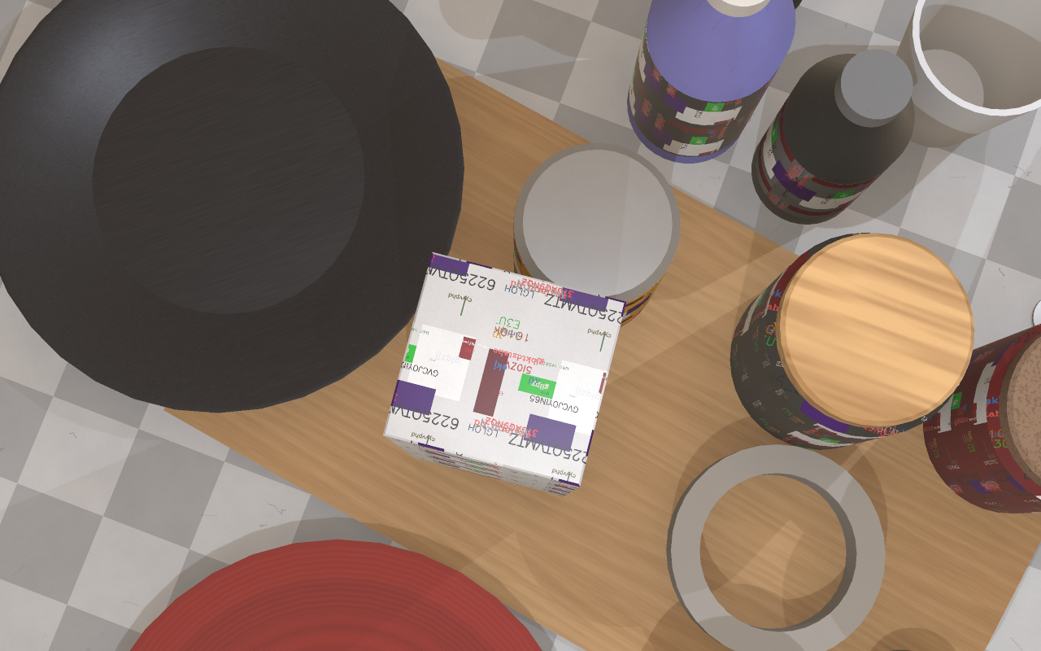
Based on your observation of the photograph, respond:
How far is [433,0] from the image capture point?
819 mm

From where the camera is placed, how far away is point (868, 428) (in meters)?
0.669

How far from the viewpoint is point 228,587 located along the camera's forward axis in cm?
76.4

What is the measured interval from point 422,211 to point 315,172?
62mm

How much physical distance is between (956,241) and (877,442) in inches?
4.42

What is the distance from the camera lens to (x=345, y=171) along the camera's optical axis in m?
0.800

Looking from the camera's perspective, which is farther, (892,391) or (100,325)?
(100,325)

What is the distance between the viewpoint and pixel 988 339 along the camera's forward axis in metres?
0.797

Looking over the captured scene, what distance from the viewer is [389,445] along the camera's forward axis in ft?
2.581

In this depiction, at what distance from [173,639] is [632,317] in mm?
274

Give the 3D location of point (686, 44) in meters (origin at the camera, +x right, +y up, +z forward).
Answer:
(0.070, 0.118, 0.658)

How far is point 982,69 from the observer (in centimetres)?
80.4

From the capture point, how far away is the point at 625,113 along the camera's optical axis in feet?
2.662

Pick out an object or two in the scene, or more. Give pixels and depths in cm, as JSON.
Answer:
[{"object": "box", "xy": [503, 374], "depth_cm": 59.3}, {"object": "can", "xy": [598, 224], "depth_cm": 68.9}]

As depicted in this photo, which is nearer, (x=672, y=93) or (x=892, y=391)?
(x=892, y=391)

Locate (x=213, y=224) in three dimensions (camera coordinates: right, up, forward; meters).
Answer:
(-0.156, 0.052, 0.796)

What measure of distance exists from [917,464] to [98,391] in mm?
415
